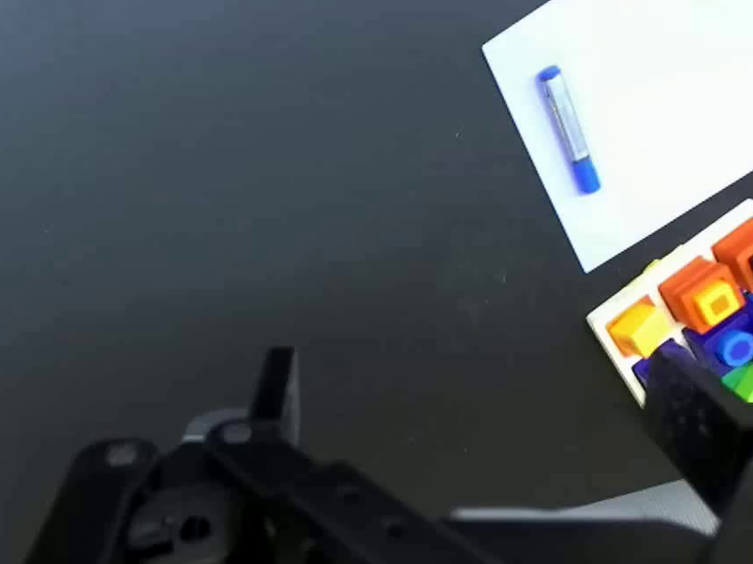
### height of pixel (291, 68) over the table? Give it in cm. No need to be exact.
0 centimetres

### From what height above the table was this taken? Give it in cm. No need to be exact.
59 centimetres

